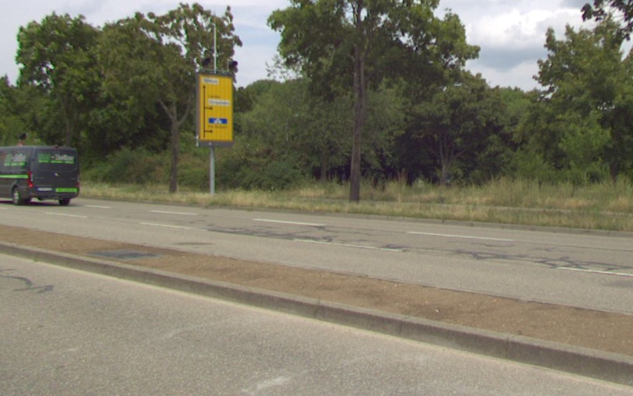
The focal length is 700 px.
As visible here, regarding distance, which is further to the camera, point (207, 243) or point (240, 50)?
point (240, 50)

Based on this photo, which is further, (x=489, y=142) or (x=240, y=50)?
(x=489, y=142)

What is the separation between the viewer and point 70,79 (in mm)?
40155

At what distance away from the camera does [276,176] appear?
37.6m

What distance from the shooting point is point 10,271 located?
35.7 feet

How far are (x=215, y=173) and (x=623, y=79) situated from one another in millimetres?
23342

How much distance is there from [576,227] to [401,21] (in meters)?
8.62

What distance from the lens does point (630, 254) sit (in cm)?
1342

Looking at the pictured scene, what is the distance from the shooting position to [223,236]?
1736 centimetres

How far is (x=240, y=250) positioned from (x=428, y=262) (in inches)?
156

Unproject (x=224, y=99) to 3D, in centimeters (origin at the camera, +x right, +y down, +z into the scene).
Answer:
(-406, -427, 3139)

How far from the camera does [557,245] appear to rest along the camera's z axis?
15.5m

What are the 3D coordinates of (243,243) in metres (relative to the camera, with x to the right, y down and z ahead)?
(-1.53, 0.94, 15.29)

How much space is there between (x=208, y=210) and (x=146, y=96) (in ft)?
24.9

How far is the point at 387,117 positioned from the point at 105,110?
16.2 m

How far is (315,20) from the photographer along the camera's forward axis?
72.3 feet

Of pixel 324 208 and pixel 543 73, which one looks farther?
pixel 543 73

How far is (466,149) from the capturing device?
5136 cm

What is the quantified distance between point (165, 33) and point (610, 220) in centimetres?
2297

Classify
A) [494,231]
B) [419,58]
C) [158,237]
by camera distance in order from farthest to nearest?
[419,58], [494,231], [158,237]

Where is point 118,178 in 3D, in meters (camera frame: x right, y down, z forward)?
(-13.65, -1.40, 50.30)

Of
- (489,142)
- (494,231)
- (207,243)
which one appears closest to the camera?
(207,243)

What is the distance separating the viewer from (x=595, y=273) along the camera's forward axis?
10.1 metres
